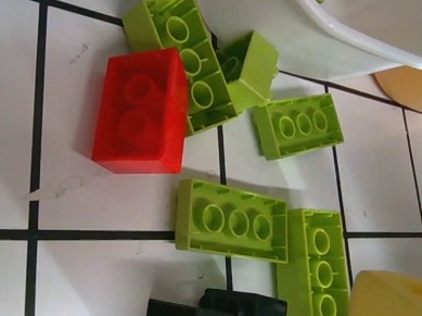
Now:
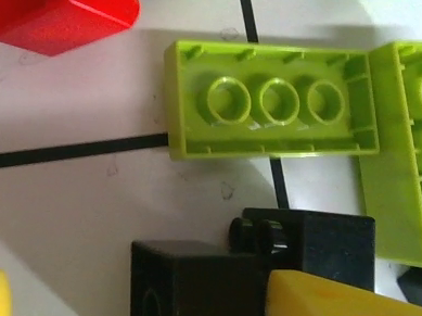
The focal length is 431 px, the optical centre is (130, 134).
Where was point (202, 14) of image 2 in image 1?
[198, 160]
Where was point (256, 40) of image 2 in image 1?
[225, 180]
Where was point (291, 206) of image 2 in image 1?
[237, 290]
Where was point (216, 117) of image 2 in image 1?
[205, 227]
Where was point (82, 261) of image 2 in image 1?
[117, 308]
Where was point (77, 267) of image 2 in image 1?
[113, 312]
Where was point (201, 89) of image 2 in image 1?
[198, 209]
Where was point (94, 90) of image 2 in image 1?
[135, 198]
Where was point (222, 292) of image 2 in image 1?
out of view
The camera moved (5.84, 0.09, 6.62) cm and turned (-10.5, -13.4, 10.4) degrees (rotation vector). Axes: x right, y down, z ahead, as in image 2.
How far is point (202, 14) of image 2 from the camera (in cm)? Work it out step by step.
Match in image 1: (198, 160)
Lens distortion: small
With the camera's turn undone = (198, 160) rotated by (10.5, 13.4, -10.4) degrees = (305, 56)
Parallax in x = 305 − 202 = 103 px
Pixels from centre = 305 − 130 = 175 px
Depth = (focal length × move right − pixels from centre × move ahead) ÷ parallax = (431 × 5.84 − 175 × 6.62) ÷ 103 = (2517.04 − 1158.5) ÷ 103 = 1358.54 ÷ 103 = 13.2 cm
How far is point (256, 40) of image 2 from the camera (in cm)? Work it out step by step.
Match in image 1: (225, 180)
Lens distortion: small
With the camera's turn undone = (225, 180) rotated by (10.5, 13.4, -10.4) degrees = (339, 72)
Parallax in x = 339 − 256 = 83 px
Pixels from centre = 339 − 130 = 209 px
Depth = (focal length × move right − pixels from centre × move ahead) ÷ parallax = (431 × 5.84 − 209 × 6.62) ÷ 83 = (2517.04 − 1383.58) ÷ 83 = 1133.46 ÷ 83 = 13.7 cm
